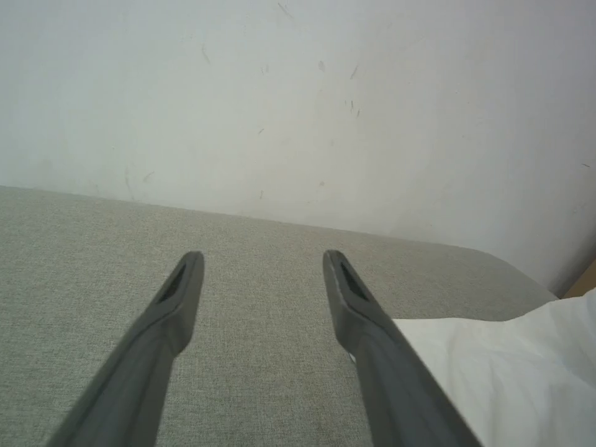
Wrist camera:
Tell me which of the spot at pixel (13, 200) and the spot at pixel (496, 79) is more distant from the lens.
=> spot at pixel (496, 79)
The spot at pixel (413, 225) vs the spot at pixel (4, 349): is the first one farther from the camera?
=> Yes
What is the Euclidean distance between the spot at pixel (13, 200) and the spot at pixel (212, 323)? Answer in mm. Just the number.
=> 337
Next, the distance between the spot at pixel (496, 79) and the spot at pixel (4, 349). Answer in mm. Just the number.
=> 840
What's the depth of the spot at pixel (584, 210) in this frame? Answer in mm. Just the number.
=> 898
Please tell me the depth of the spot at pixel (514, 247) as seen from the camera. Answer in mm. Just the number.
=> 911
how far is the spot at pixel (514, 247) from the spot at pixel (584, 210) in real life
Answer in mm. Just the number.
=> 222
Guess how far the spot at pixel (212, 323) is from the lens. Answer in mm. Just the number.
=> 268
